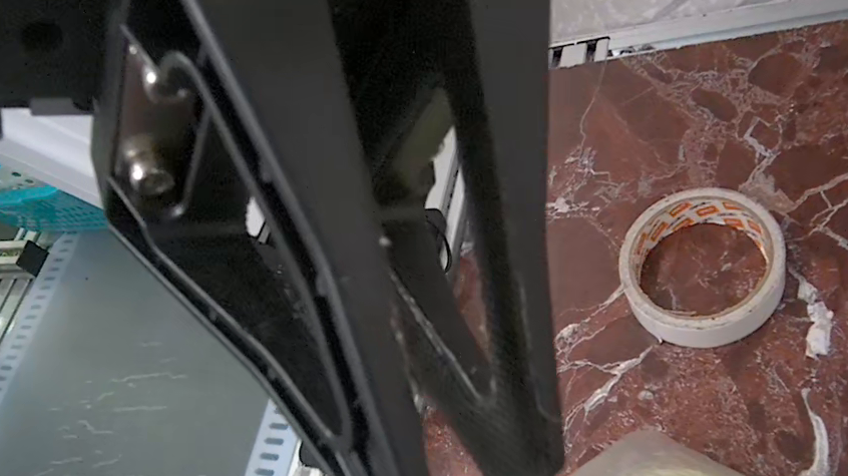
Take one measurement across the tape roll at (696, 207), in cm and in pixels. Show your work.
Physical span ~ 9.7 cm
Edge pixels: (702, 188), (702, 347)
Span in pixels = 347 - 188 = 159 px
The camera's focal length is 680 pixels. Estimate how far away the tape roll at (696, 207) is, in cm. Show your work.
Depth = focal length * physical span / span in pixels = 680 * 9.7 / 159 = 41.5 cm
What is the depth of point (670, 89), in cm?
50.1
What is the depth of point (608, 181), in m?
0.486
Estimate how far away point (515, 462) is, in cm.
10.6
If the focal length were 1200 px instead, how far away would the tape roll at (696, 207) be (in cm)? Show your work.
Depth = focal length * physical span / span in pixels = 1200 * 9.7 / 159 = 73.2 cm
